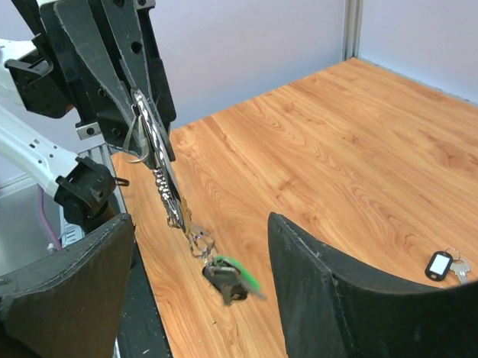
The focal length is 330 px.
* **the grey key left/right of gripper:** Right
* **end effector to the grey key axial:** 10.2 centimetres
